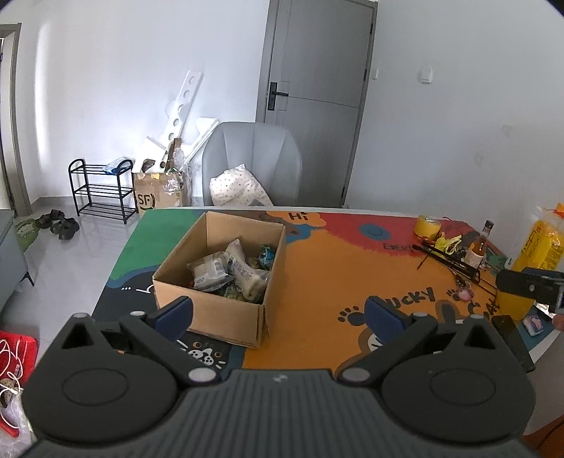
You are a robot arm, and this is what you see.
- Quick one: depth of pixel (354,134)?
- about 2.117 metres
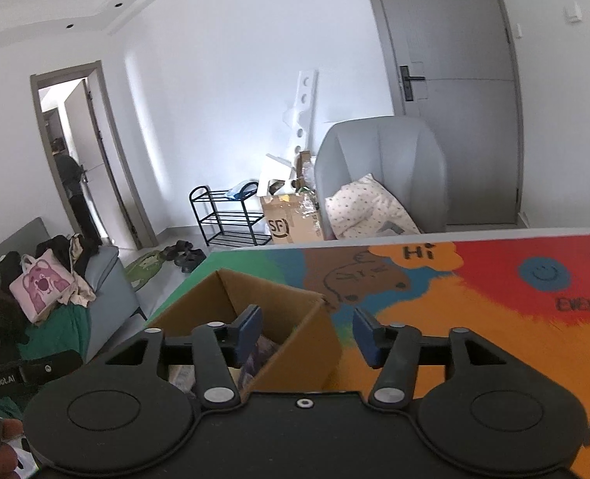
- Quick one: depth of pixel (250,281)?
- about 0.321 metres
